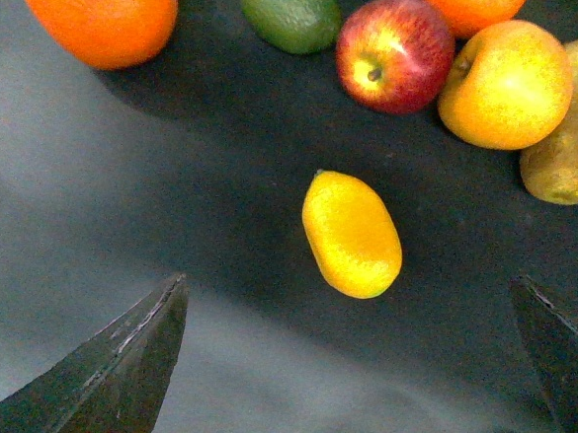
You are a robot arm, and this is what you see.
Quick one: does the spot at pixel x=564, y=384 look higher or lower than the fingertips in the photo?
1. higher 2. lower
2.
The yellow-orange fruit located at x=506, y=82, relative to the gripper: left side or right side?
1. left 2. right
2.
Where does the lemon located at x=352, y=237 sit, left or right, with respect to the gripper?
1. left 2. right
2.
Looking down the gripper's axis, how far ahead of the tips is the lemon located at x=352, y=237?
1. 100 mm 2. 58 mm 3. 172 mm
1.
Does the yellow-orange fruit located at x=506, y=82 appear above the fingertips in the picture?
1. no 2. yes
2.
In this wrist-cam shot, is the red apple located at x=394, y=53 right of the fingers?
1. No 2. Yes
2.
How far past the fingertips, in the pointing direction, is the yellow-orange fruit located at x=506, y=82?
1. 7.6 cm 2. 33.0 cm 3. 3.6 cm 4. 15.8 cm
4.
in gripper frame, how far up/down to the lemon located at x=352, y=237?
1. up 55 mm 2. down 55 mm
2.
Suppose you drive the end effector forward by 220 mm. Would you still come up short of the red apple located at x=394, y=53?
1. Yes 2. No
2.
